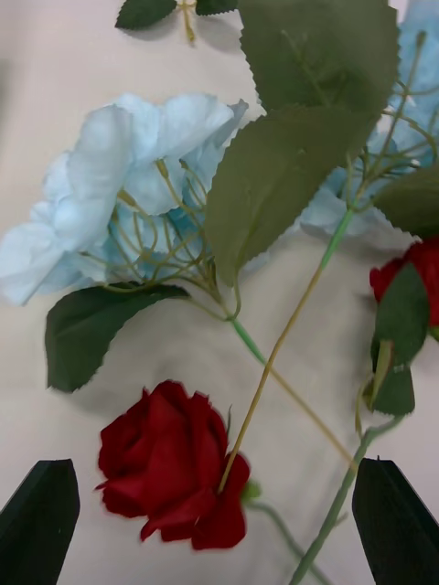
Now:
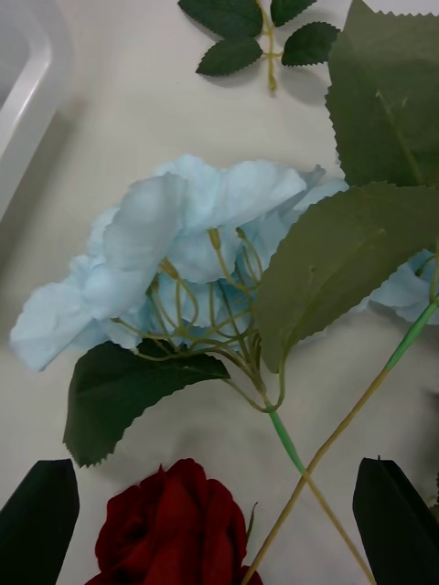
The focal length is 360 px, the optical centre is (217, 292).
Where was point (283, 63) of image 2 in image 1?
[198, 13]
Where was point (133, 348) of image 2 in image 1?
[103, 281]
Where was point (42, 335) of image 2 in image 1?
[21, 271]
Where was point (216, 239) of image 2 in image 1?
[163, 168]
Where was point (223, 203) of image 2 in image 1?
[165, 134]
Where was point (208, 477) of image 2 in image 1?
[187, 395]
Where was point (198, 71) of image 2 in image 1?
[117, 26]
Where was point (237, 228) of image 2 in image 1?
[180, 160]
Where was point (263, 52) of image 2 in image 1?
[178, 4]
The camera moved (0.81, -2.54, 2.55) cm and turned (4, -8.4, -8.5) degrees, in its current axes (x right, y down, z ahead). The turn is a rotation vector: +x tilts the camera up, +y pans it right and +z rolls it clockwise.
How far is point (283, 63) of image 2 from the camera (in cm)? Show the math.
Match in image 1: (198, 13)
Lens distortion: too large to triangulate
Estimated depth ≈ 23.7 cm
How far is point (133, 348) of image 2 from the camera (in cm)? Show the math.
Match in image 1: (103, 281)
Lens distortion: small
Corrected for the turn = (103, 281) rotated by (-4, 8.4, 8.5) degrees = (160, 294)
Parallax in y = 294 − 348 = -54 px
Pixels from centre = 294 − 292 = 2 px
Depth = (focal length × move down − pixels from centre × move ahead) / parallax = (360 × (-2.54) − 2 × 2.55) / (-54) = (-914.4 − 5.1) / (-54) = -919.5 / (-54) = 17.0 cm
